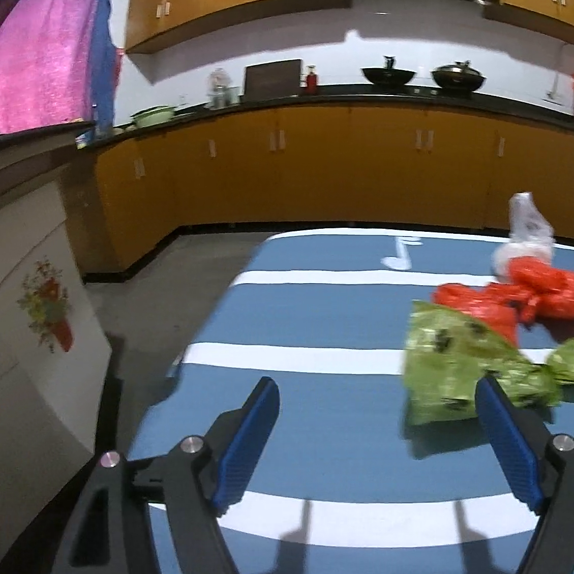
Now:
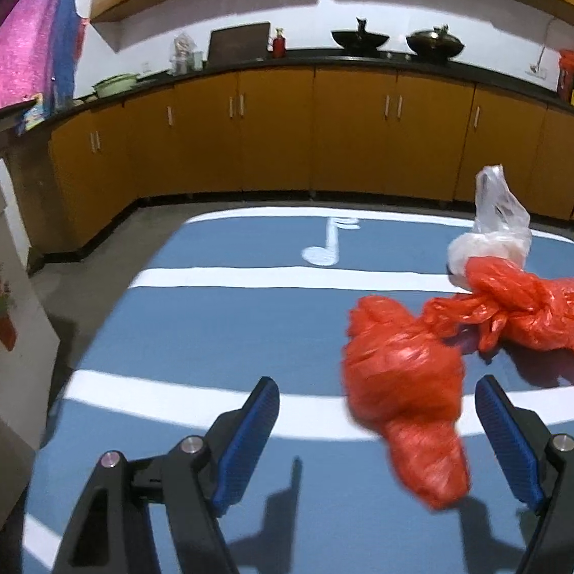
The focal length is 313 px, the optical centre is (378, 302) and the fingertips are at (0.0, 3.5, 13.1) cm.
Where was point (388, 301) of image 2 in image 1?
[461, 285]
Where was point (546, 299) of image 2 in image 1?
[566, 281]
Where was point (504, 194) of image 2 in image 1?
[532, 213]
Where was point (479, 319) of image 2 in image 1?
[520, 297]
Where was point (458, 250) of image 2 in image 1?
[500, 255]
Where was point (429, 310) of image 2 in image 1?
[487, 290]
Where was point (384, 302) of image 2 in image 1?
[459, 285]
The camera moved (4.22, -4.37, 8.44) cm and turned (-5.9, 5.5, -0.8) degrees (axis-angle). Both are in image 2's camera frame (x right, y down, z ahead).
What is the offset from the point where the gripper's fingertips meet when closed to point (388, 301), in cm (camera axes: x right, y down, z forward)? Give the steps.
In image 1: (461, 285)
Lens distortion: small
Without the rotation = (461, 285) rotated by (5.9, -5.5, 0.8) degrees = (431, 254)
Shift in y = 254 − 301 = -47 px
Pixels from centre = 254 − 302 = -48 px
Depth = (focal length × move down − pixels from centre × move ahead) / shift = (313 × (-4.37) − (-48) × 8.44) / (-47) = (-1367.81 − (-405.12)) / (-47) = -962.69 / (-47) = 20.5 cm
Right of the camera = (x − centre x) × depth / focal length = (388 − 378) × 20.5 / 313 = 0.7 cm
Down from the camera = (y − centre y) × depth / focal length = (301 − 302) × 20.5 / 313 = -0.1 cm
Offset = (right, down, depth) − fingertips = (0.7, -0.1, 20.5) − (0.0, 3.5, 13.1) = (0.7, -3.6, 7.4) cm
Is that point where the fingertips would close? no
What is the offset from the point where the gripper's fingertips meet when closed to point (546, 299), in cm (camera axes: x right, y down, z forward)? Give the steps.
In image 1: (566, 281)
Lens distortion: too large to triangulate
Estimated depth ≈ 19.0 cm
Right of the camera ≈ 11.3 cm
Down from the camera ≈ -0.2 cm
Offset = (right, down, depth) − fingertips = (11.3, -0.2, 19.0) − (0.0, 3.5, 13.1) = (11.3, -3.7, 5.9) cm
Is that point where the fingertips would close? no
